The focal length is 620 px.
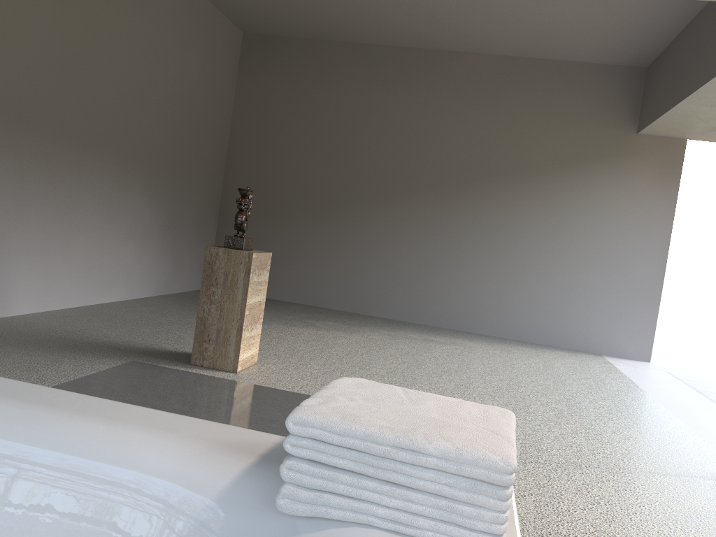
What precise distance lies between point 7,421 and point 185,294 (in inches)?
219

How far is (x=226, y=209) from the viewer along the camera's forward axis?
23.8 feet

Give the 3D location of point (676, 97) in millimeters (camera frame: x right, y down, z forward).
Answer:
(2649, -1370, 5157)

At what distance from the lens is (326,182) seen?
7023mm

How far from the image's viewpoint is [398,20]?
6.04m

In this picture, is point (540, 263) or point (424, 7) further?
point (540, 263)

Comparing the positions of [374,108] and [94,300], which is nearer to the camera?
[94,300]

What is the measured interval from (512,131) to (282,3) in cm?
270

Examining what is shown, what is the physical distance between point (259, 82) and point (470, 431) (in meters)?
6.80

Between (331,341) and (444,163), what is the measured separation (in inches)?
108

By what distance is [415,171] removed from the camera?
22.4 ft

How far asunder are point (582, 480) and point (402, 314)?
4.32 meters

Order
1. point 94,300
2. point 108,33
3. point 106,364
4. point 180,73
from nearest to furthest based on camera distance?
point 106,364 → point 108,33 → point 94,300 → point 180,73

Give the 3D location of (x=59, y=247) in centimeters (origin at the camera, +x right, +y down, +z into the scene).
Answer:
(-221, -11, 459)

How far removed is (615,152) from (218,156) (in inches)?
169

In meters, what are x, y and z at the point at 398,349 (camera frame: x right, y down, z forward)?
(0.33, 0.71, 5.08)

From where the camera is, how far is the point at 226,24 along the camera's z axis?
6.74 meters

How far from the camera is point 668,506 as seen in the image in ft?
8.01

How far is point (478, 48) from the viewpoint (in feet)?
21.4

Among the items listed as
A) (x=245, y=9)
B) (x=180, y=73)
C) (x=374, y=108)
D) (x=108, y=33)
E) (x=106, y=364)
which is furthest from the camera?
(x=374, y=108)

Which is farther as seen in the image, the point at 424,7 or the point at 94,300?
the point at 424,7

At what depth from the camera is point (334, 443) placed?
0.83 m

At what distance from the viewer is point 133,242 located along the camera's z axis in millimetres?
5561
